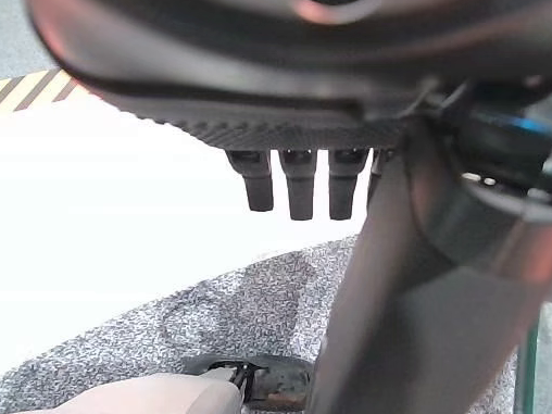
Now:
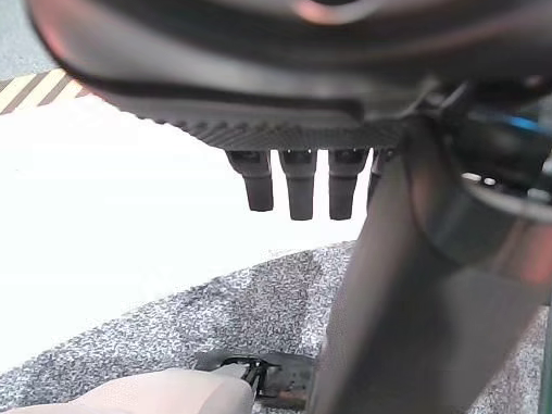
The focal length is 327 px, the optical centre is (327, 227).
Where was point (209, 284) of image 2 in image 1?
[194, 288]
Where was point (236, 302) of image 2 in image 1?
[222, 306]
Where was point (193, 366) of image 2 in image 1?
[180, 371]
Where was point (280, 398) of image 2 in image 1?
[269, 400]
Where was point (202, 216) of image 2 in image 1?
[186, 220]
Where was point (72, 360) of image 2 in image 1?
[54, 369]
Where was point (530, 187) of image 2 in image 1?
on the gripper
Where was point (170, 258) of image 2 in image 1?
[153, 263]
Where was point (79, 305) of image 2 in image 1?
[61, 314]
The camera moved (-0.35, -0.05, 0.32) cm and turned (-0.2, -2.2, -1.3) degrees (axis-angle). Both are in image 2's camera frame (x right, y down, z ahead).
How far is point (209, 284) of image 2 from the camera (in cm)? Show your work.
Same point in image 1: (194, 288)
Lens distortion: small
Corrected for the turn = (194, 288) rotated by (0.2, 2.2, 1.3) degrees = (207, 283)
Shift in x = 207 - 209 = -2 px, too small to triangulate
Depth by eye: about 47.6 cm
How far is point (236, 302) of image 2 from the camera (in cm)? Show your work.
Same point in image 1: (222, 306)
Lens distortion: small
Corrected for the turn = (222, 306) rotated by (0.2, 2.2, 1.3) degrees = (234, 302)
Shift in x = 234 - 236 = -2 px, too small to triangulate
Depth by eye: about 47.4 cm
